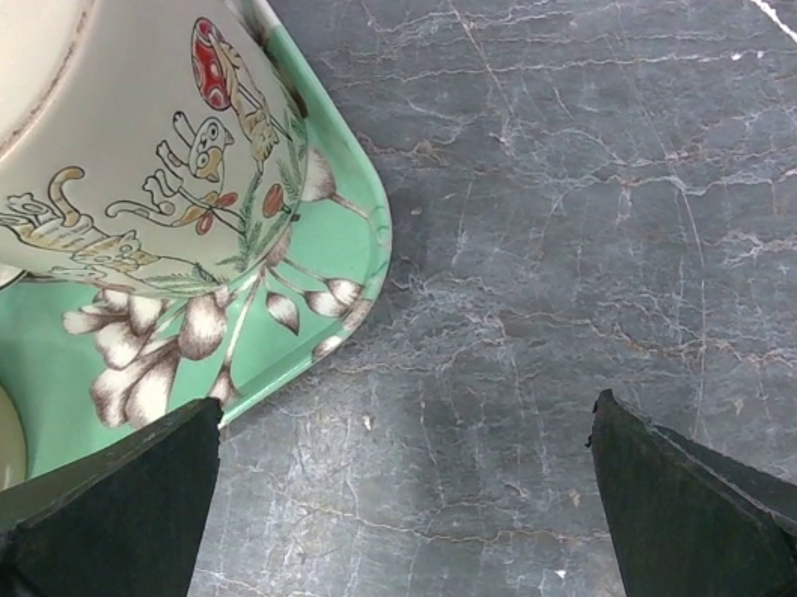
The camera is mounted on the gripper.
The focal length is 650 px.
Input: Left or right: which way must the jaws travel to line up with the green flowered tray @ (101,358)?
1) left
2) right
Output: 1)
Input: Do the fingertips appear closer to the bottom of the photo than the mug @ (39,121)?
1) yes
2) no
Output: 1)
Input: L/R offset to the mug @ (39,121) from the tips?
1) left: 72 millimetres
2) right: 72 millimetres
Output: 1)
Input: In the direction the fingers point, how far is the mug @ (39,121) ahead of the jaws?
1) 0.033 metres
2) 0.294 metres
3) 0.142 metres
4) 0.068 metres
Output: 1)
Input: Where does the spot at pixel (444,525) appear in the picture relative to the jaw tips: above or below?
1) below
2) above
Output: 1)
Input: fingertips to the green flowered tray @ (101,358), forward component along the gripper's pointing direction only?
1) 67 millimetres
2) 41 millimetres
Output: 1)
